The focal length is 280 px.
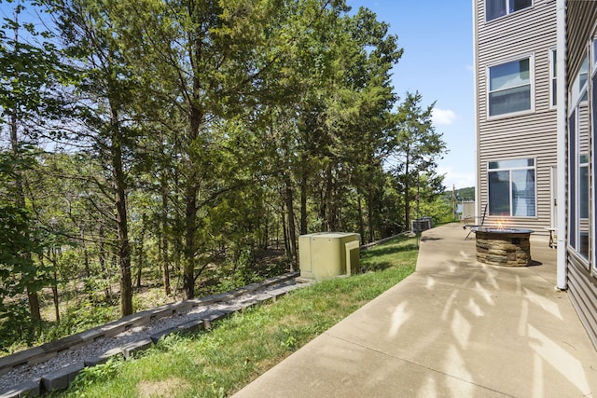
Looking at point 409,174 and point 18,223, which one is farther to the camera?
point 409,174

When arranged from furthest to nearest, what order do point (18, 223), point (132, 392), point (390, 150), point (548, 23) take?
point (390, 150) > point (548, 23) > point (18, 223) > point (132, 392)

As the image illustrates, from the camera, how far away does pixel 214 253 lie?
9469mm

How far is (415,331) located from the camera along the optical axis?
329 cm

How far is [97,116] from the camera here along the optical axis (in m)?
6.85

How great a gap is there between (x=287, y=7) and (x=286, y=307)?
33.6 ft

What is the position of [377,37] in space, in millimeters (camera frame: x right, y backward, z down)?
(4851, -17250, -9932)

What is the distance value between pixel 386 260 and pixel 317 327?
5525 mm

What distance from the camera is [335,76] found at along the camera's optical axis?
888 centimetres

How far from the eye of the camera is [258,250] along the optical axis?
22.0 metres

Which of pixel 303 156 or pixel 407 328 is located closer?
pixel 407 328

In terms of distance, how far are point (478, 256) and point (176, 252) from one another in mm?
7133

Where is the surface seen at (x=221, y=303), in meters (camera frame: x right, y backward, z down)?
(-1.82, -6.61, 2.47)

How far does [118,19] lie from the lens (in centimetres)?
598

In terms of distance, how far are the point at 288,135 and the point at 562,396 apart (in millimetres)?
10994

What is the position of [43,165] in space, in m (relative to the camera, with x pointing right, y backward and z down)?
(-6.39, -7.02, -0.84)

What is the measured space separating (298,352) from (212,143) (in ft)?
21.0

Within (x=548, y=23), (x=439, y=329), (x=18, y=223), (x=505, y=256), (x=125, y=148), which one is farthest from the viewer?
(x=548, y=23)

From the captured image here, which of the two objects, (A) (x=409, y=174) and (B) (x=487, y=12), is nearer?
(B) (x=487, y=12)

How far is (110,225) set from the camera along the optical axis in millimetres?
8859

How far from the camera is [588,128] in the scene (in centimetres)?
334

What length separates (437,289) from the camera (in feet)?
15.5

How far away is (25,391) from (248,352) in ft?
7.83
